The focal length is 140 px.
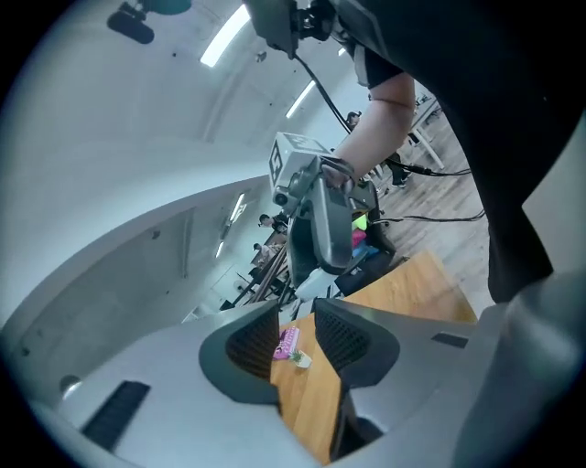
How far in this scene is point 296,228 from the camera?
188 millimetres

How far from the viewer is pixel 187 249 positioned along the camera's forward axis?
12.829 ft

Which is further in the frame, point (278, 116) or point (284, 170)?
point (278, 116)

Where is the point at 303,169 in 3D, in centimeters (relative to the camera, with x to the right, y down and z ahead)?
(1.1, -7.8, 16.0)

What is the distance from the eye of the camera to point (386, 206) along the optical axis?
222.9 cm

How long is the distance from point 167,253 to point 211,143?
3331 mm

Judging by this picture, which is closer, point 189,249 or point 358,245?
point 358,245

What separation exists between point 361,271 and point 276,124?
464.2 cm

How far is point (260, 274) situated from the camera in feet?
7.694

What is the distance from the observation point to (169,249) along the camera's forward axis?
3239mm

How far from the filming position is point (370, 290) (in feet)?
1.537

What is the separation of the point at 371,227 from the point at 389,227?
3.774 ft

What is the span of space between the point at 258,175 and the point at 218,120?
4.627 feet

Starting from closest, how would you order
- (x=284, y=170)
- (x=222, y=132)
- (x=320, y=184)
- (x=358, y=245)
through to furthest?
1. (x=320, y=184)
2. (x=284, y=170)
3. (x=358, y=245)
4. (x=222, y=132)

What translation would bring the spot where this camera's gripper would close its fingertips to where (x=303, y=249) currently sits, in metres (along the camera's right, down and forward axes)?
(0.004, -0.031, 0.070)

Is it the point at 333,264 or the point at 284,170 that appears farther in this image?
the point at 284,170

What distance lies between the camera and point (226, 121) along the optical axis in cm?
226.4

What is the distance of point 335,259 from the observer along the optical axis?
0.097 m

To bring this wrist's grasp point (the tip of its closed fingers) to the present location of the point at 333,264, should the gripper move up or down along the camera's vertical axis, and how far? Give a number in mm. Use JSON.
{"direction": "up", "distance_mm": 31}

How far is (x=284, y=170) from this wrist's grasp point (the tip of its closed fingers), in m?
0.144

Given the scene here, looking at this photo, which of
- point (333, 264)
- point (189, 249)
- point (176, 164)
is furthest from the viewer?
point (189, 249)

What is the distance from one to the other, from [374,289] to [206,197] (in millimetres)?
1866

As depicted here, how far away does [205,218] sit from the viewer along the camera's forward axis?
13.137 feet

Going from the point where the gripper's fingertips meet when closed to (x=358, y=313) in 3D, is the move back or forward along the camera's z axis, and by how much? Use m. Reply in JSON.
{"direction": "back", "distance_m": 0.038}

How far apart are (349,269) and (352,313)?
86.6 centimetres

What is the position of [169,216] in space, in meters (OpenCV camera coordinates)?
(-1.249, -0.171, 1.107)

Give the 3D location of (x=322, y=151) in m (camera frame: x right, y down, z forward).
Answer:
(0.035, -0.104, 0.158)
